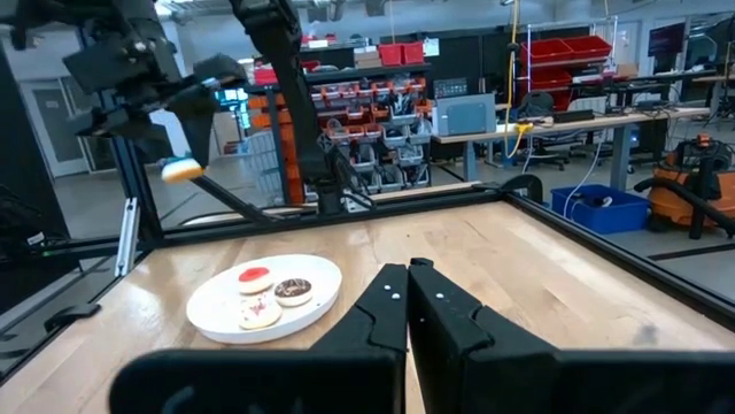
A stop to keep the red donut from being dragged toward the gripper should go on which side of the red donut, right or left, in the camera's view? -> Right.
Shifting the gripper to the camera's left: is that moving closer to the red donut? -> Yes.
